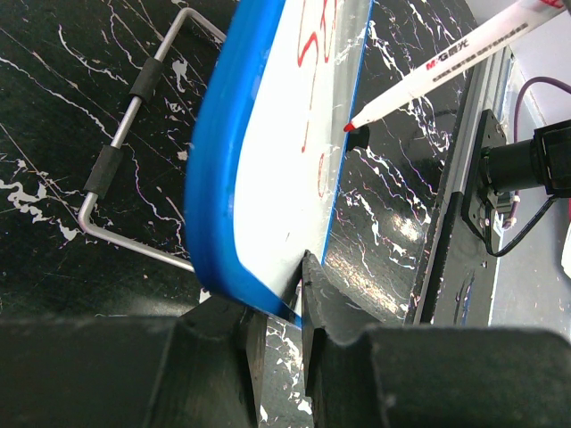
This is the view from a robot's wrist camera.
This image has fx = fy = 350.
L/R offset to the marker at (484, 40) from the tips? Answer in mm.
68 right
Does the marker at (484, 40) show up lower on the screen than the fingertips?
no
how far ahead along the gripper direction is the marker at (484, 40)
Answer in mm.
37
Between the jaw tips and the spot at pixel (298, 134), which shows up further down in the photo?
the jaw tips
